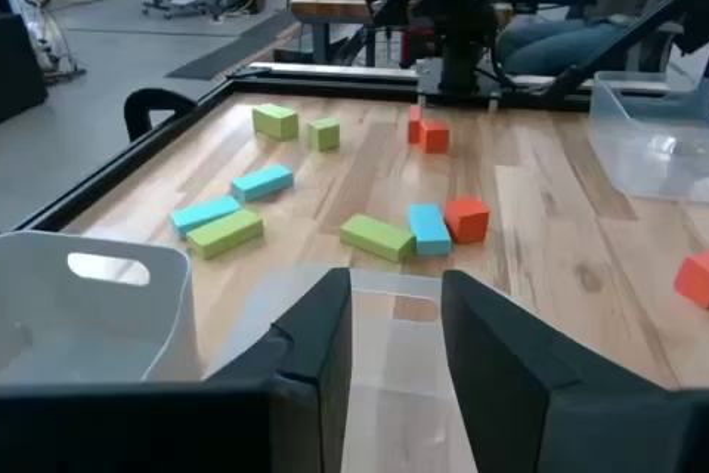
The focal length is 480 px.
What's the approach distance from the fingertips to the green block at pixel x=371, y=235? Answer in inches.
11.3 inches

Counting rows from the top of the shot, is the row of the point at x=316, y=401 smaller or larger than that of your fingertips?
larger

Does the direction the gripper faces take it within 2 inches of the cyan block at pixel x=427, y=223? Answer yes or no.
no

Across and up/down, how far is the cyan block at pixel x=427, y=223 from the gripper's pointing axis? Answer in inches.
right by 1.7 inches and down by 4.0 inches

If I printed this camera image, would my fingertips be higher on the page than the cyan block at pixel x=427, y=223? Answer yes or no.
no

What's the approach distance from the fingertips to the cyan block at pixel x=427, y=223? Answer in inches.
12.0 inches

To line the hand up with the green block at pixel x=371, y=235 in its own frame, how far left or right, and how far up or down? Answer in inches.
left by 0.3 inches and down by 4.2 inches

